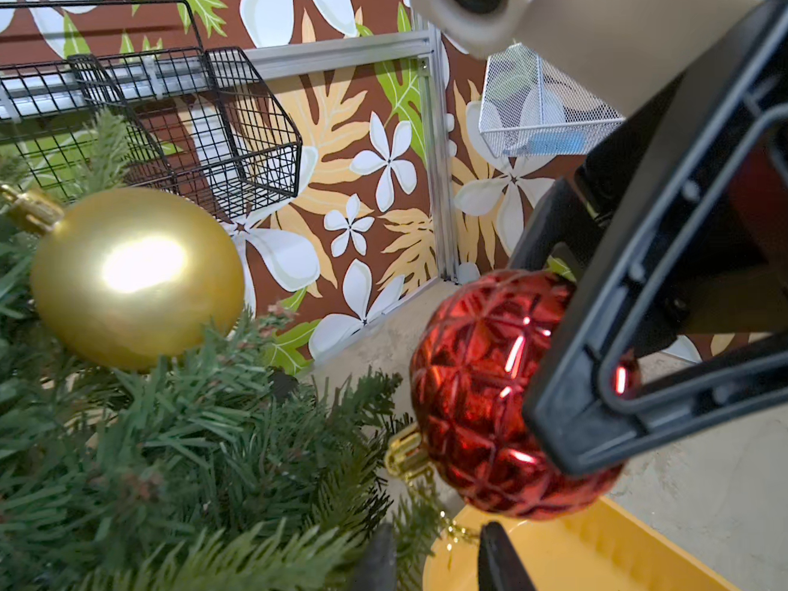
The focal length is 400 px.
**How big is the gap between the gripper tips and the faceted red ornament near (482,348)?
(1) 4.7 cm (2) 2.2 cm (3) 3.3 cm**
(1) 4.7 cm

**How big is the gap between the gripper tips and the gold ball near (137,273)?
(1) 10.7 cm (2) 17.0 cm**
(1) 10.7 cm

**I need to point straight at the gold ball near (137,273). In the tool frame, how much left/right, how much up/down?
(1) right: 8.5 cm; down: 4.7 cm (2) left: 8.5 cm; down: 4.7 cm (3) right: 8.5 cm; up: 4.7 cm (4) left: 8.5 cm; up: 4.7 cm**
(4) left: 8.5 cm; up: 4.7 cm

